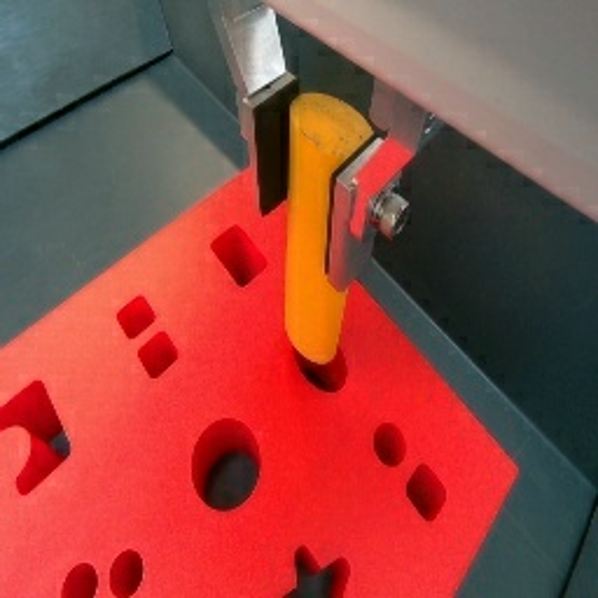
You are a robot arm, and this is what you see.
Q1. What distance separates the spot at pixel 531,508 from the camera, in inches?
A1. 9.3in.

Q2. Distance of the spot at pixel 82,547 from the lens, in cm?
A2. It's 16.8cm away.

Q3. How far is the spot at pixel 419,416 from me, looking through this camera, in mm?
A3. Depth: 205mm.

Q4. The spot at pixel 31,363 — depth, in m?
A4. 0.202m from the camera.

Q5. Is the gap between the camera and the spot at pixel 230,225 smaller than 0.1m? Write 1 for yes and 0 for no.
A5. 0

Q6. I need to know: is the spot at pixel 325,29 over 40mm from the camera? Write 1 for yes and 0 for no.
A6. 1

